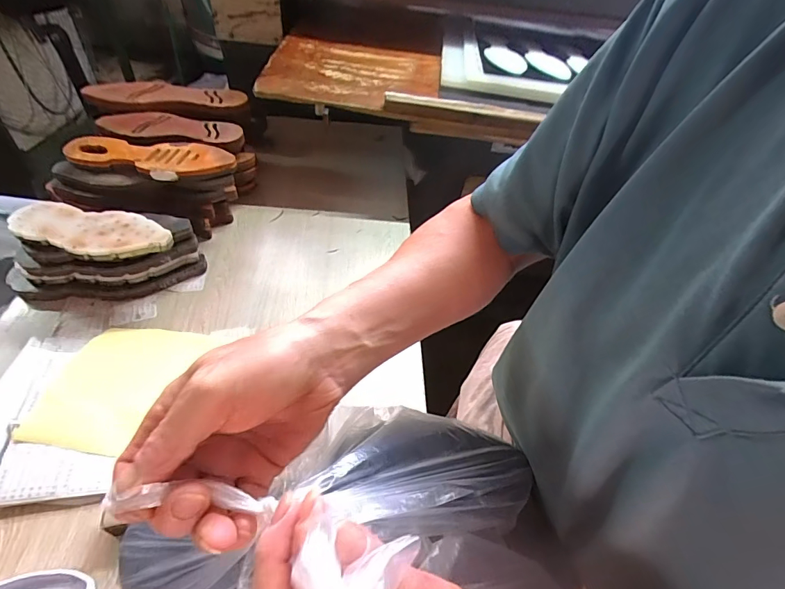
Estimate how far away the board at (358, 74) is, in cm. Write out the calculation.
Edge pixels: (263, 67), (438, 90)
Physical size: about 41.5 cm
Size in the image = sqrt((438 - 263)^2 + (90 - 67)^2) = 177 px
Focal length: about 410 px
Depth = focal length * physical size / size in the image = 410 * 41.5 / 177 = 96.1 cm
